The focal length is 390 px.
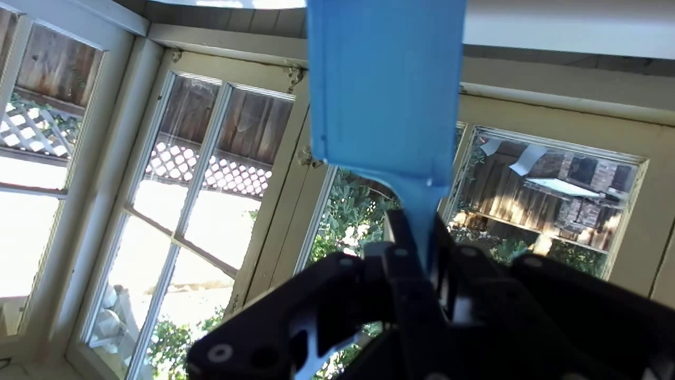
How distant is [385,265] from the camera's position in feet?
0.40

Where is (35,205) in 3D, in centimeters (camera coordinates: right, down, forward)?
(-91.8, 4.1, 116.5)

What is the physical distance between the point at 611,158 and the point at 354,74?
0.57 meters

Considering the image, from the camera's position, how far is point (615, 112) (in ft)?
1.76

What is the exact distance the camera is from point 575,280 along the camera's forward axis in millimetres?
110

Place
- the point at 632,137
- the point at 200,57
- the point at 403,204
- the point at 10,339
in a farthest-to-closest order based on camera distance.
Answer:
the point at 10,339 > the point at 200,57 > the point at 632,137 > the point at 403,204

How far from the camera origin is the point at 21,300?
3.936 feet

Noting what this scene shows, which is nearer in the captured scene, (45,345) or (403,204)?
(403,204)

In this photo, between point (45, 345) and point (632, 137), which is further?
point (45, 345)

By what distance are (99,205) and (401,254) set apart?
1267mm

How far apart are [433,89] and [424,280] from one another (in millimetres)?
69

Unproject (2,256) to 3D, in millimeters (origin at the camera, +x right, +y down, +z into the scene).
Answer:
(-1002, 192, 1147)

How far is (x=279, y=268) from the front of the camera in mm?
812

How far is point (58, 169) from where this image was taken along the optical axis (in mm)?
1199

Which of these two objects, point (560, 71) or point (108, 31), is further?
point (108, 31)

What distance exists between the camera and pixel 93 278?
118.9 cm

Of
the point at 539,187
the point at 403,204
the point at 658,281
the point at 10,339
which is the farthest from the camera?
the point at 10,339

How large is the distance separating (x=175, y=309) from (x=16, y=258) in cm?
58.5

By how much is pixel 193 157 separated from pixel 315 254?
0.49 metres

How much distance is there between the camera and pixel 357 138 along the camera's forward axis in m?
0.14

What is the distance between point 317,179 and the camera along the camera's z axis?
2.608ft

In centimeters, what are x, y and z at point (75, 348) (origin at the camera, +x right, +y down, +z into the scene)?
(-82.3, 48.6, 120.0)

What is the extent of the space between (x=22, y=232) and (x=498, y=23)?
138.8 cm
